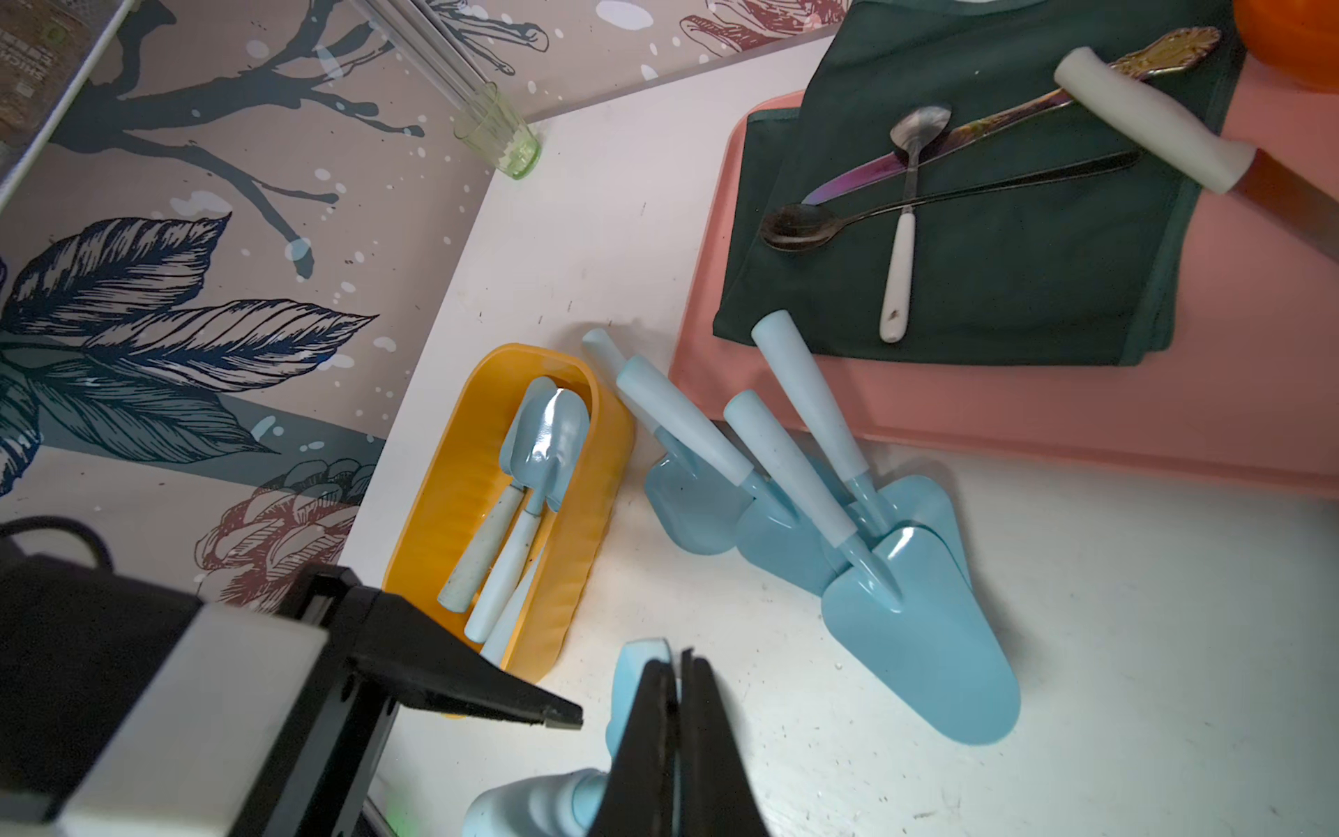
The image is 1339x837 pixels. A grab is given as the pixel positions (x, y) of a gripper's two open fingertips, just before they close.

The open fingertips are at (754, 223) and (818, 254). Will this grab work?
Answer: No

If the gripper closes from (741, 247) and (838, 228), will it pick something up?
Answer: No

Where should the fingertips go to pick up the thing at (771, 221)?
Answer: [[776, 198], [812, 273]]

